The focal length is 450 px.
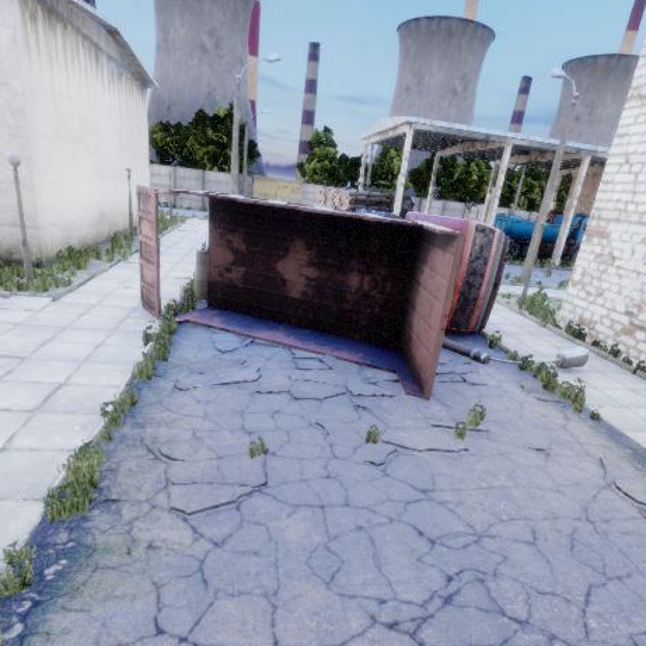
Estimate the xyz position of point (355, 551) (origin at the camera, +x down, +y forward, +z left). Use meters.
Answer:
(2.47, 4.61, -0.35)

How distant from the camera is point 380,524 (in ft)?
16.6

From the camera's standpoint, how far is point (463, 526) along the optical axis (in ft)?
17.0

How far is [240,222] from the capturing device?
11745 millimetres

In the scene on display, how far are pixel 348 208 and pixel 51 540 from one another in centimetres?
2997

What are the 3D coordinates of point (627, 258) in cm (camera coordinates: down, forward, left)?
(-178, 1290, -866)

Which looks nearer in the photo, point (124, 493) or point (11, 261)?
point (124, 493)

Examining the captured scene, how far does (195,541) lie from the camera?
14.8ft

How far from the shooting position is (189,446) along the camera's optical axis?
20.2ft

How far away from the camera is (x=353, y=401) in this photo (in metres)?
8.04

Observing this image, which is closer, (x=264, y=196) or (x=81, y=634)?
(x=81, y=634)

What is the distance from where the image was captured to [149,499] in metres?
5.07

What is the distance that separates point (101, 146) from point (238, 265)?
13179 mm

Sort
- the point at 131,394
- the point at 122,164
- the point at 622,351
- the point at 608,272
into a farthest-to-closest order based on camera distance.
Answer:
1. the point at 122,164
2. the point at 608,272
3. the point at 622,351
4. the point at 131,394

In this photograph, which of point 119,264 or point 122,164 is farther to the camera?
point 122,164

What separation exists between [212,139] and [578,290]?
138ft

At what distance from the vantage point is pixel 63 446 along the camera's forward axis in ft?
19.3

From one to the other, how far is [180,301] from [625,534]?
1131cm

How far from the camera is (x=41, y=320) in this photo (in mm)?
10523

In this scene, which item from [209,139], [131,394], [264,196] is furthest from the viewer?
[264,196]

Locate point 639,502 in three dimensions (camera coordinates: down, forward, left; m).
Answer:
(2.49, 5.92, -4.38)

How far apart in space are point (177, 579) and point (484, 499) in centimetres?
391

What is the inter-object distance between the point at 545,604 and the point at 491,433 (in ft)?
11.6
